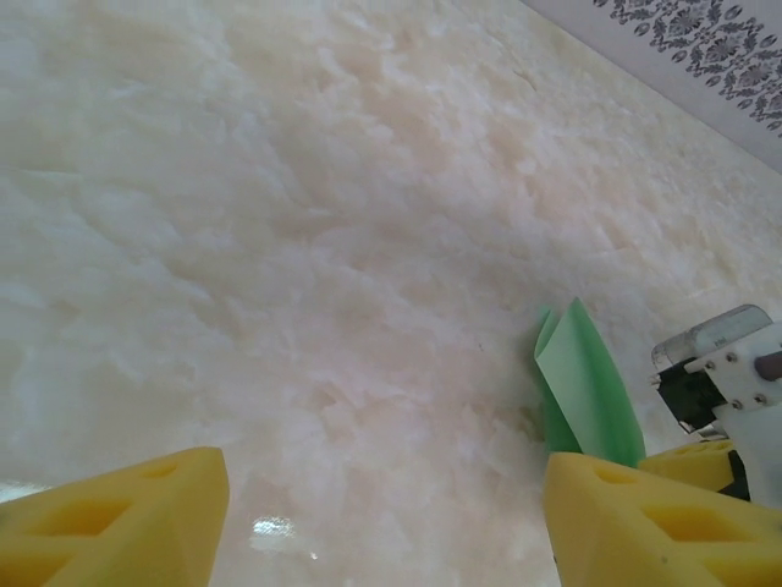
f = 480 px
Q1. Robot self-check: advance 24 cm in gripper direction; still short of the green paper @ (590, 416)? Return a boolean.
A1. False

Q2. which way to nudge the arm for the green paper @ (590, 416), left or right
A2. right

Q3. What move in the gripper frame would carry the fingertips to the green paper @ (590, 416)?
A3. Right by 11.2 cm, down by 10.2 cm, forward by 13.9 cm

